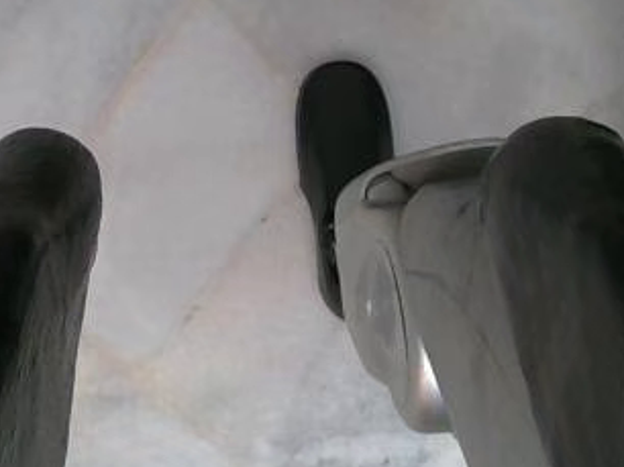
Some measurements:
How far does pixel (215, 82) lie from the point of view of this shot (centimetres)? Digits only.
59.8
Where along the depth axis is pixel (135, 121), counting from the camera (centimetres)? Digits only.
60.0
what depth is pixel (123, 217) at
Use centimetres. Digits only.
61.6
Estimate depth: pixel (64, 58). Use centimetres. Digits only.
58.5
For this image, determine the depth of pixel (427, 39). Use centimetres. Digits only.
60.2
